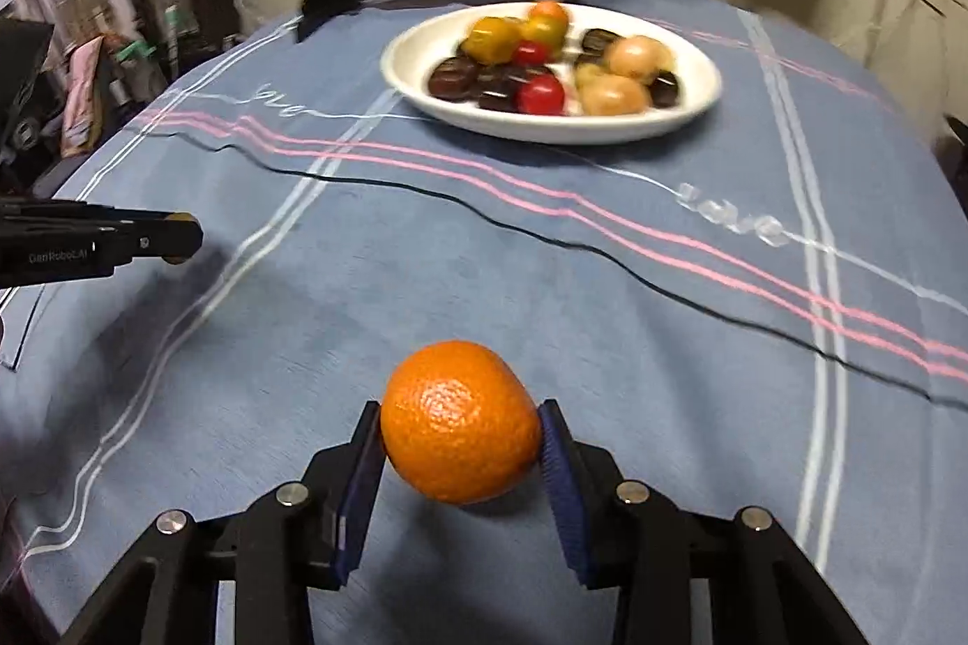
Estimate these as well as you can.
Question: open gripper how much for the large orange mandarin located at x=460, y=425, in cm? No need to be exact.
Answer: Approximately 4 centimeters.

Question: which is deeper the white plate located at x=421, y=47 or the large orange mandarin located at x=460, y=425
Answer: The white plate.

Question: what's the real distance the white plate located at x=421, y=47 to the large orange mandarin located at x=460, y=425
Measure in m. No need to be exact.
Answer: Approximately 0.33 meters.

